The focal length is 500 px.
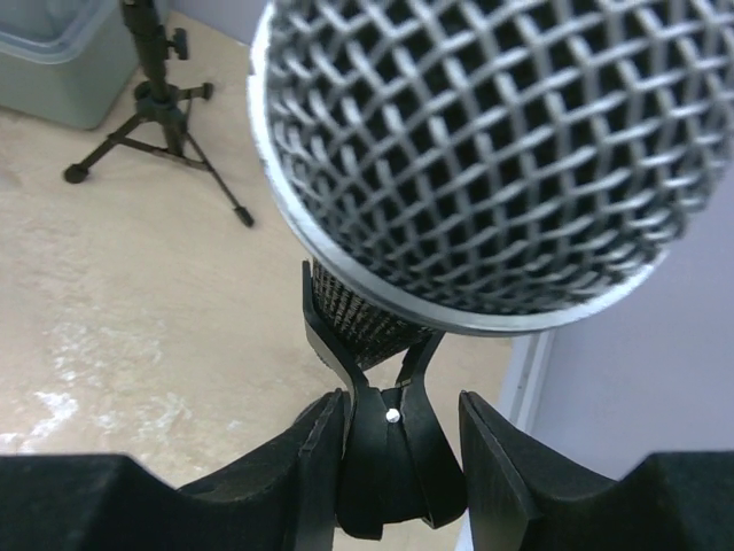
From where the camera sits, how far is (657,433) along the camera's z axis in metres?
0.336

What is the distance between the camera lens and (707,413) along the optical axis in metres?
0.301

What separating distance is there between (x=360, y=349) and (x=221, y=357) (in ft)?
1.114

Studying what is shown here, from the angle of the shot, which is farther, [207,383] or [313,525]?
[207,383]

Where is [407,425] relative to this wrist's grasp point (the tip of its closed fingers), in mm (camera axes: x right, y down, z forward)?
(0, 2, -14)

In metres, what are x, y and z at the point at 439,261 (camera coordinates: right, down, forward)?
(0.010, -0.002, 0.069)

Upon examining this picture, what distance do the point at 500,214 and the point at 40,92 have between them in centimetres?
51.5

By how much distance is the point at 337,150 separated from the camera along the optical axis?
0.213 ft

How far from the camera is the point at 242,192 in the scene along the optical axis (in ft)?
1.690

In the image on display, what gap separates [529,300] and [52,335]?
0.459 metres

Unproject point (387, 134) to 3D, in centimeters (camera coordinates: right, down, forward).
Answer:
(0.2, -1.7, 5.9)

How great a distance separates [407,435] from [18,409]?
1.309 ft

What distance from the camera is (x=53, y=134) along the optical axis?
19.73 inches

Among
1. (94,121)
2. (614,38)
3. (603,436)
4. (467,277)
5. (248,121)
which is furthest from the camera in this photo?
(248,121)

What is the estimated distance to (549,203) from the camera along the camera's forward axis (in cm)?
5.9

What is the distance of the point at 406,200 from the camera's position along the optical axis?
6.3cm

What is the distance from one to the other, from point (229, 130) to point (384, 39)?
1.712ft

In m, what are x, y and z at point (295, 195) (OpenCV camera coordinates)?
(-0.011, -0.012, 0.076)

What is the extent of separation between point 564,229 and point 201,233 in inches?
18.39

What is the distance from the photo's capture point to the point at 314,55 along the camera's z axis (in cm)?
6.3

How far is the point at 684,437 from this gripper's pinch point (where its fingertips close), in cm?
26.8

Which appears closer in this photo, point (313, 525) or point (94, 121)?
point (313, 525)

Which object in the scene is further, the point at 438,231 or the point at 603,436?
the point at 603,436

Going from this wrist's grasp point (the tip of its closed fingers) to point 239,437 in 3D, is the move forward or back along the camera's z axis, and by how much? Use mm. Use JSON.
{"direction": "forward", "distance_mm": 280}

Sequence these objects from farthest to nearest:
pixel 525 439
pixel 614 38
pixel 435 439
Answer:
1. pixel 435 439
2. pixel 525 439
3. pixel 614 38

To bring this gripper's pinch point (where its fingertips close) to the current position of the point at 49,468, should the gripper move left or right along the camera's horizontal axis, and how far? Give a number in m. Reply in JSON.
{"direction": "left", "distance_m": 0.032}

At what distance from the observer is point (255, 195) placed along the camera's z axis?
1.695 feet
